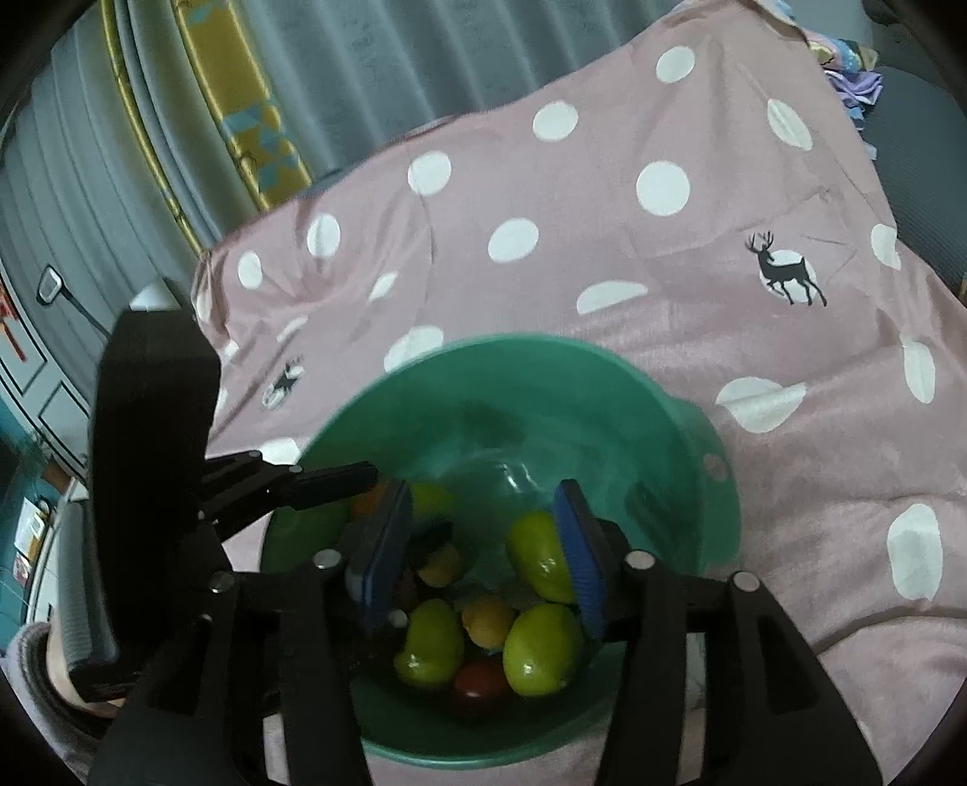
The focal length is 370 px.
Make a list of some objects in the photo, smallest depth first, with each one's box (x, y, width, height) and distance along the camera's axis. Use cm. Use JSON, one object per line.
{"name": "green fruit", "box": [503, 603, 81, 94], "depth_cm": 12.4}
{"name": "red fruit", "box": [453, 659, 57, 43], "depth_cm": 12.8}
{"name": "orange fruit", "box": [461, 595, 55, 56], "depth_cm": 14.7}
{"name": "green fruit", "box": [506, 511, 69, 93], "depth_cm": 15.3}
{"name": "green fruit", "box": [410, 482, 45, 40], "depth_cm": 19.1}
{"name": "green plastic bowl", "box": [262, 334, 478, 435], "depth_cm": 23.0}

